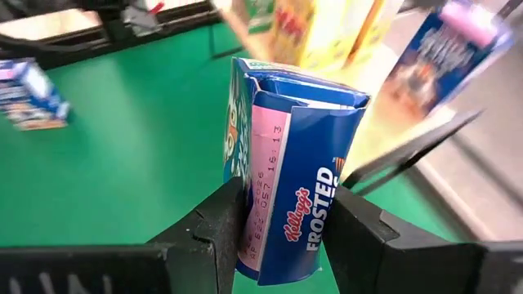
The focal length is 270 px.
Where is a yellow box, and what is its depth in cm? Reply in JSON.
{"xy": [316, 25], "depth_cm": 27.9}
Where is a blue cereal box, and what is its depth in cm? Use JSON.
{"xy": [33, 106], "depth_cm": 41.8}
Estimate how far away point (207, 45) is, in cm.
60.4
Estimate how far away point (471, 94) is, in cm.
175.6
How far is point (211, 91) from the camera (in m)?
0.539
